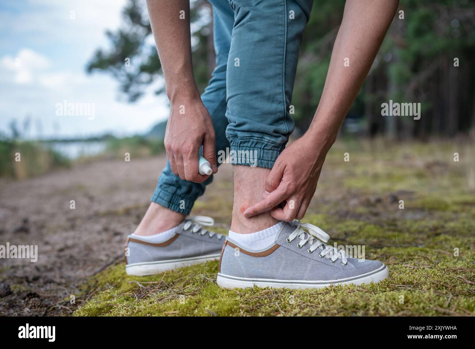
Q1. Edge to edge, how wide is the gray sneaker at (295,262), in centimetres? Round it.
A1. Roughly 11 centimetres.

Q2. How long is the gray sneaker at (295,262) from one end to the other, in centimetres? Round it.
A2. Roughly 28 centimetres.

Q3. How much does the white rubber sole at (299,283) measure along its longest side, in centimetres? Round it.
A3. Roughly 29 centimetres.

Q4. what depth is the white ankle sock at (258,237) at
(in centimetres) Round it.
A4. Roughly 83 centimetres.

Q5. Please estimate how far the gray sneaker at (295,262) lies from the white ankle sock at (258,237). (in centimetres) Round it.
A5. Roughly 8 centimetres.

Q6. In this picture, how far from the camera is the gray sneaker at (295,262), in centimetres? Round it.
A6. Roughly 82 centimetres.

